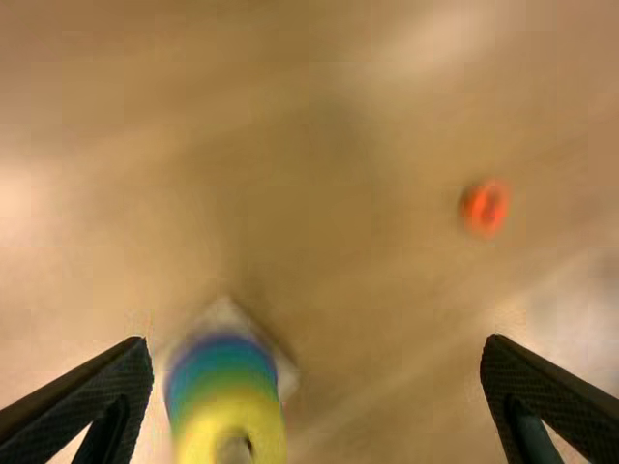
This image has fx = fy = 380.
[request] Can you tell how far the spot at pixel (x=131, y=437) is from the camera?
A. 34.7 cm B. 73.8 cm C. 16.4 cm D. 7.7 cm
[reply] D
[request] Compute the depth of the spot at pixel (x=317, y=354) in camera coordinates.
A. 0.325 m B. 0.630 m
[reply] A
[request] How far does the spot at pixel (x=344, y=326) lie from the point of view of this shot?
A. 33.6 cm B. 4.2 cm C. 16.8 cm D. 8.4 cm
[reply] A
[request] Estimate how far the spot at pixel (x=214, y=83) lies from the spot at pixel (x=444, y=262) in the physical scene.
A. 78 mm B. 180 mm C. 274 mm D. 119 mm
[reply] C
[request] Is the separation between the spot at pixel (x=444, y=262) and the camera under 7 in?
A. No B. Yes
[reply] A
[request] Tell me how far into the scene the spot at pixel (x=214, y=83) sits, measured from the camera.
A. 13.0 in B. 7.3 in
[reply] A
